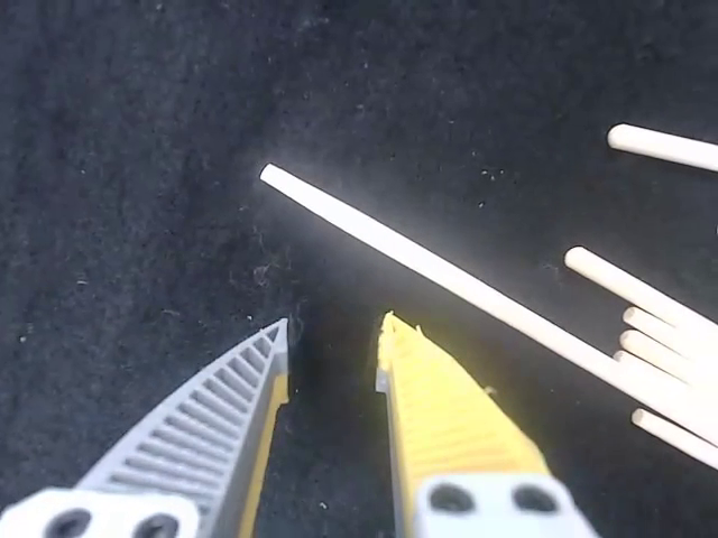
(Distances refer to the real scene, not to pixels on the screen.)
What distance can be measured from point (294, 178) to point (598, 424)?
0.330 feet

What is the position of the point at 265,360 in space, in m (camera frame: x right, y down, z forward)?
(-0.017, 0.021, 0.109)

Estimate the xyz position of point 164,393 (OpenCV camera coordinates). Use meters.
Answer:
(-0.046, 0.033, 0.130)

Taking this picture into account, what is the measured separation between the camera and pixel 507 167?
0.414 ft

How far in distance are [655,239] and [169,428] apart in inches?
4.73

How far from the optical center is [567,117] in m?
0.125

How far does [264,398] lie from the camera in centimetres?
10.2

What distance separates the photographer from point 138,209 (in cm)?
12.5

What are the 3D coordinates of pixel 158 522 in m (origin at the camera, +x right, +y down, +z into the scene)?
(-0.025, 0.035, 0.068)

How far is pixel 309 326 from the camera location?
12.9 cm

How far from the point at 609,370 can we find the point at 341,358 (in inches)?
2.69

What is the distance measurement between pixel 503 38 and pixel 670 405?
102 mm

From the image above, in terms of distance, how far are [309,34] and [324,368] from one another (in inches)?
3.23

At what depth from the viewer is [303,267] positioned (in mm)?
128

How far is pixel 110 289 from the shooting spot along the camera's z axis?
0.127 m

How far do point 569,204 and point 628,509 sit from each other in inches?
3.27

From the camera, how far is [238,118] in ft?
0.406

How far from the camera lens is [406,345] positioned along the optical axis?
11.5 centimetres
